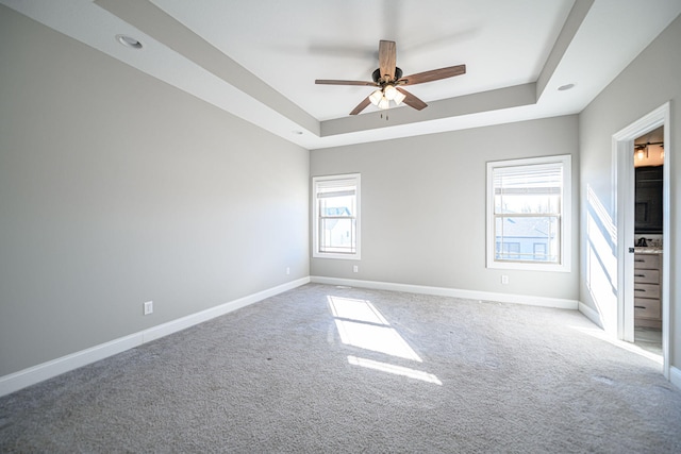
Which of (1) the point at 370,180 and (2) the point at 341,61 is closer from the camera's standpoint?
(2) the point at 341,61

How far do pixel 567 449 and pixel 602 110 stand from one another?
138 inches

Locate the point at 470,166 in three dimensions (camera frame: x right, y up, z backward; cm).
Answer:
(208, 97, -437)

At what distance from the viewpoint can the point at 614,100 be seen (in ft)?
9.46

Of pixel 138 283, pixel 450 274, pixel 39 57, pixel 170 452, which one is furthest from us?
pixel 450 274

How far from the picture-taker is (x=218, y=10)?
2307 millimetres

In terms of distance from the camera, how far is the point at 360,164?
5172 mm

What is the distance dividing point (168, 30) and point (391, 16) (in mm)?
1931

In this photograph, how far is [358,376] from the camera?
2.18m

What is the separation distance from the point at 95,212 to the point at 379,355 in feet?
9.35

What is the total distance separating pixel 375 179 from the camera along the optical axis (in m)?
5.05

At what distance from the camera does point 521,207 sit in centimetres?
415

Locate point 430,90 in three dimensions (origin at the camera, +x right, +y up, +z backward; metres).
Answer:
(1.21, 1.84, -3.69)

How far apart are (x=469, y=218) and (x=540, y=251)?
1077 mm

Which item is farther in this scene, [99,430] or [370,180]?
[370,180]

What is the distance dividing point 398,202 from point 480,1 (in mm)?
2997

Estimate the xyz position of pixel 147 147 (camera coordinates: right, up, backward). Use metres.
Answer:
(-1.99, 0.82, -2.82)

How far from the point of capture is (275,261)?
466cm

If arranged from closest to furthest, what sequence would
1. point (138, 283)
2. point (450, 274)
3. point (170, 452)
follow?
point (170, 452) → point (138, 283) → point (450, 274)

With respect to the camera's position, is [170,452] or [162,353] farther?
[162,353]

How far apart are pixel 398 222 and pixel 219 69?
3446 mm

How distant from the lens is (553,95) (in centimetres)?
325

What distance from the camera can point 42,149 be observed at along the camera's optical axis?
211 cm
